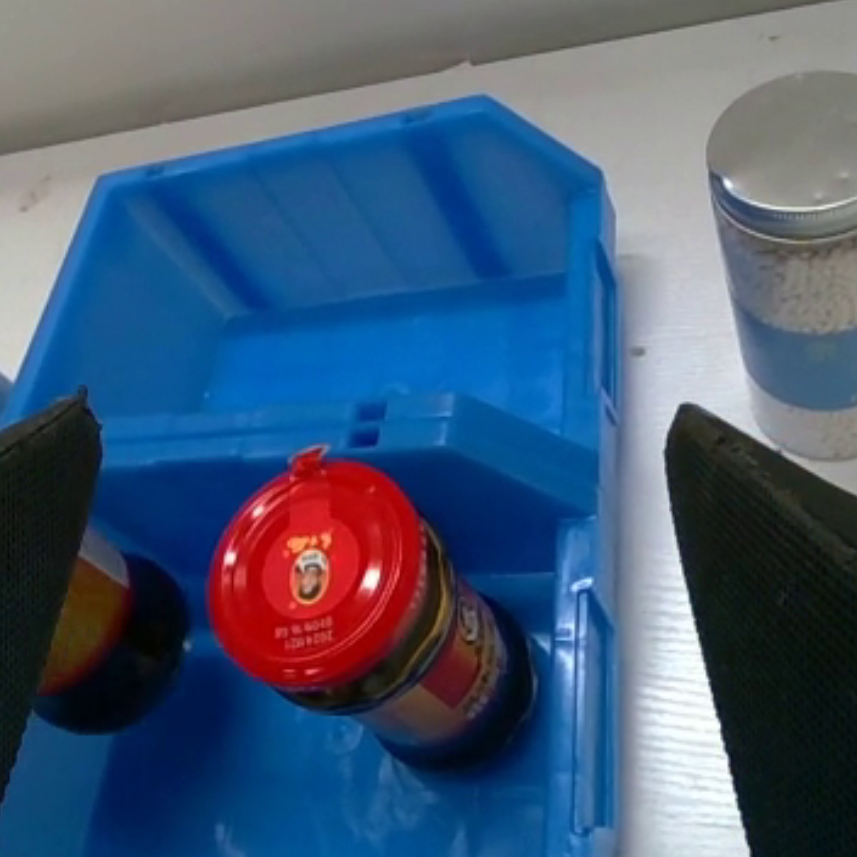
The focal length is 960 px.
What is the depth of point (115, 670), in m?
0.33
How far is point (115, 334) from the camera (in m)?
0.45
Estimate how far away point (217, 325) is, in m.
0.53
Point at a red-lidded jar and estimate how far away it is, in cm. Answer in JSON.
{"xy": [339, 600], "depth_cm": 25.6}
